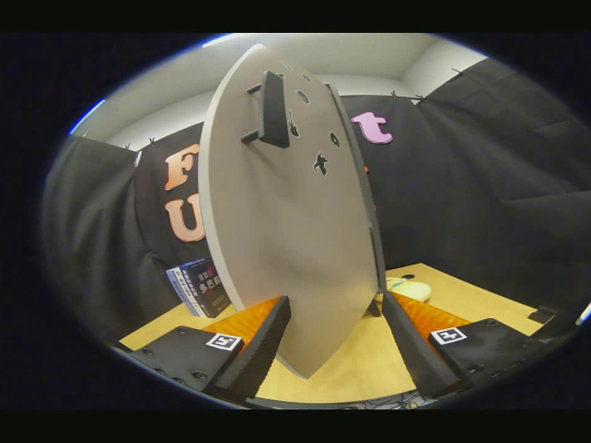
* **distance camera to the bench near (358, 363) (mm):** 309
* **farther item, the spot at (376, 305) vs the spot at (380, 330):** spot at (376, 305)
* **d(the spot at (378, 141), the bench near (358, 363)) (mm):** 1186
